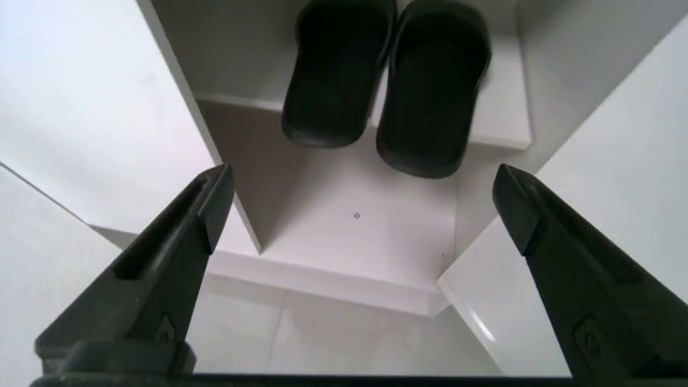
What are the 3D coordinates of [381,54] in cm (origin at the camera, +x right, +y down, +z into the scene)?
(3.3, -11.8, 29.9)

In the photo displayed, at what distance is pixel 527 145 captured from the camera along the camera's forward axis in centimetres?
28.1

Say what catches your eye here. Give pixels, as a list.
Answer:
- black slippers [427, 97]

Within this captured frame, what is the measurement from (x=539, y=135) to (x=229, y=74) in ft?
0.932

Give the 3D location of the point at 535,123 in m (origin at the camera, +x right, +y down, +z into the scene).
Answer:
(0.155, -0.056, 0.279)

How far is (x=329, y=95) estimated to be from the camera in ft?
0.949

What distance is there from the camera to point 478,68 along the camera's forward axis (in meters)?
0.280

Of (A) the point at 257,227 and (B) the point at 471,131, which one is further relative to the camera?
(A) the point at 257,227

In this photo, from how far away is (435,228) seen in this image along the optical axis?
0.469 metres

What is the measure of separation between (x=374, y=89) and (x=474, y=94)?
8.1 centimetres

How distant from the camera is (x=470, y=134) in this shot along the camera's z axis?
0.283 metres

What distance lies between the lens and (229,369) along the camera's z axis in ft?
1.773

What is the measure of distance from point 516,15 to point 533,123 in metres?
0.146

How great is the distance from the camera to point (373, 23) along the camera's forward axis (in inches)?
11.86

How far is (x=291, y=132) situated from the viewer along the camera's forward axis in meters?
0.285

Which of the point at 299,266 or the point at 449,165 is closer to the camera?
the point at 449,165

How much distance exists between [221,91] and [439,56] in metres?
0.201
